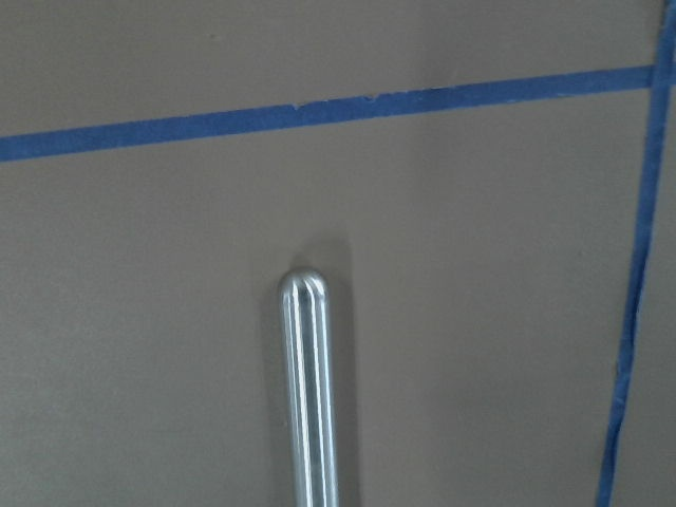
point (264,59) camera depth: 20 centimetres
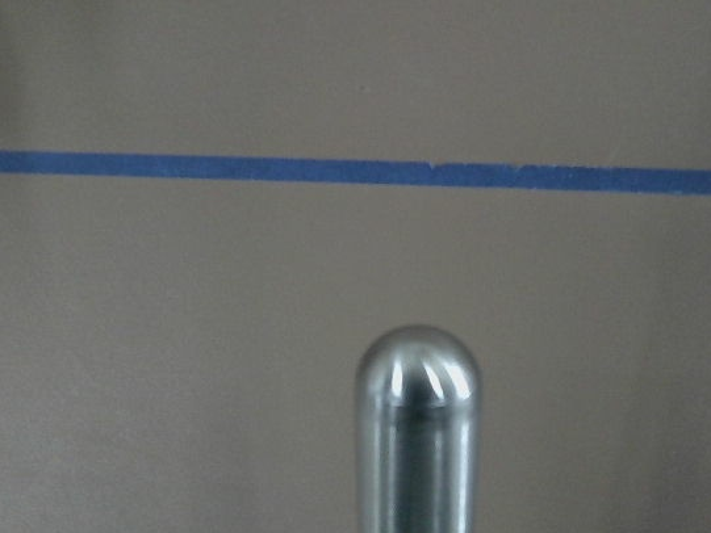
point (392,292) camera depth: 26 centimetres
